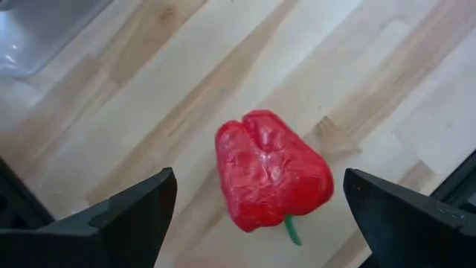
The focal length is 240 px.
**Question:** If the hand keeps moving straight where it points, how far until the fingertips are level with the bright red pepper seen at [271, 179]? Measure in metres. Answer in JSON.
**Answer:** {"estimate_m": 0.016}

